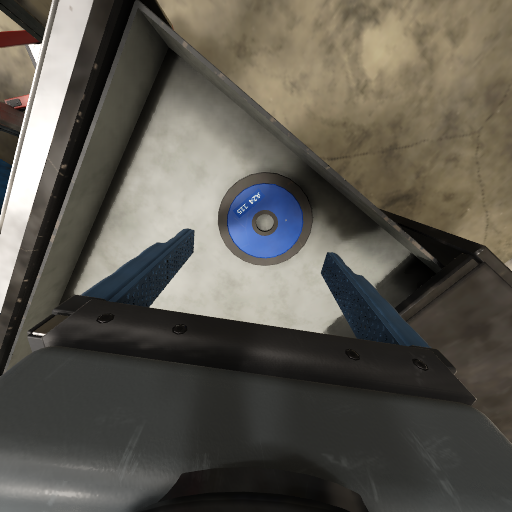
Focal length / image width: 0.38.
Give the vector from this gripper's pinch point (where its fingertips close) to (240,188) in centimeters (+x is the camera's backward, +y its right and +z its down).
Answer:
(-3.2, -2.1, -7.3)

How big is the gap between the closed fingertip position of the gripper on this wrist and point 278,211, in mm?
67

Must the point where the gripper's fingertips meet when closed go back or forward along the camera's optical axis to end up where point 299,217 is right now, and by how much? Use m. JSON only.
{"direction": "forward", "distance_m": 0.043}

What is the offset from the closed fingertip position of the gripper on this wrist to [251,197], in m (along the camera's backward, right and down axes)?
(-0.035, -0.009, -0.063)

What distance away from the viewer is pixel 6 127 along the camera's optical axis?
0.622m

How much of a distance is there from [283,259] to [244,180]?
0.353 feet

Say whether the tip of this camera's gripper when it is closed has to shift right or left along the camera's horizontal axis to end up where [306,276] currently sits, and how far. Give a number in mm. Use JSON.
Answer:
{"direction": "right", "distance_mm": 65}

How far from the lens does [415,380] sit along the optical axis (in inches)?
2.60

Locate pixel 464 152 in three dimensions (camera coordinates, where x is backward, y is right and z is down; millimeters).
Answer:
(-1051, 1036, -514)

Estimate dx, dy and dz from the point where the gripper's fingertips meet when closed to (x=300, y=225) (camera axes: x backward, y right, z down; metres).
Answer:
(-0.047, 0.050, -0.033)

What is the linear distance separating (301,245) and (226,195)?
109 millimetres

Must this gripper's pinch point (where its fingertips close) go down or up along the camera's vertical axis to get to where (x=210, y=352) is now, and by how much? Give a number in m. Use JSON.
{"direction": "down", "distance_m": 0.033}

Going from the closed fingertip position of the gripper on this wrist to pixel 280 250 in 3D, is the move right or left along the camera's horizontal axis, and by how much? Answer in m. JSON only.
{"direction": "right", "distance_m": 0.027}

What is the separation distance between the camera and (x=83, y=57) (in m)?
0.154

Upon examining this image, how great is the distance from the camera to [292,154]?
0.758 feet

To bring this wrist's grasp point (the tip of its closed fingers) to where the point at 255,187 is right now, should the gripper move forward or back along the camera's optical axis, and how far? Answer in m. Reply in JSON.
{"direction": "forward", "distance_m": 0.031}

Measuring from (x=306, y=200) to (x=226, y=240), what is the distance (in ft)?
0.352

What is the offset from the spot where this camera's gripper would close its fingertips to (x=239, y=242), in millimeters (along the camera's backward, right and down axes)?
(-57, -24, -13)

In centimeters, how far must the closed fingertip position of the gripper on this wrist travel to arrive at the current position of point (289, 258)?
7.6

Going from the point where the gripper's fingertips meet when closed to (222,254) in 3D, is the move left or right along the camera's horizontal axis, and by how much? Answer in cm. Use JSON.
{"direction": "left", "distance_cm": 4.8}
